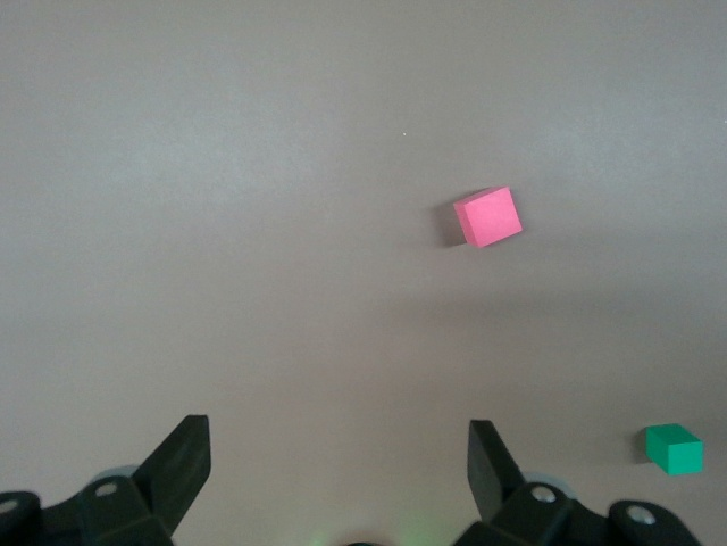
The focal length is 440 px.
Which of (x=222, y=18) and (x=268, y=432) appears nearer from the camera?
(x=222, y=18)

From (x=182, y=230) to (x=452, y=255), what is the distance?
377 millimetres

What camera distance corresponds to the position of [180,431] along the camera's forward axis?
13.7cm

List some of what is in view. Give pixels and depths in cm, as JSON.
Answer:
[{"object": "green cube", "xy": [675, 449], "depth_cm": 62.5}, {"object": "pink cube", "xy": [489, 217], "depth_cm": 55.1}]

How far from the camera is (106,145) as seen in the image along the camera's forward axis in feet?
1.917

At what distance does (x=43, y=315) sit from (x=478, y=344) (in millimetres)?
629

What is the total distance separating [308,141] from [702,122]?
53.3 centimetres

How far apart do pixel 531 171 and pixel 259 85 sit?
0.381 m

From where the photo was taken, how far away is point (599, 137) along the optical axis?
0.592 meters

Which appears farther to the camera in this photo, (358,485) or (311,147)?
(358,485)

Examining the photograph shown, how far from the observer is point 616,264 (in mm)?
625

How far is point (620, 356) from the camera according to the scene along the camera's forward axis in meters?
0.651

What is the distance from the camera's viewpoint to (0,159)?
1.921 ft

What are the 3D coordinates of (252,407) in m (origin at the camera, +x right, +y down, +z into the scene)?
(-0.171, 0.194, 0.657)

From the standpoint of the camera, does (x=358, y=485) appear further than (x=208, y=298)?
Yes

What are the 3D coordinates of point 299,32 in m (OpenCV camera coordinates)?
(-0.087, -0.315, 0.562)

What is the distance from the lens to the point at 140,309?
2.056 ft

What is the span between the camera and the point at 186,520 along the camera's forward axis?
2.271 ft
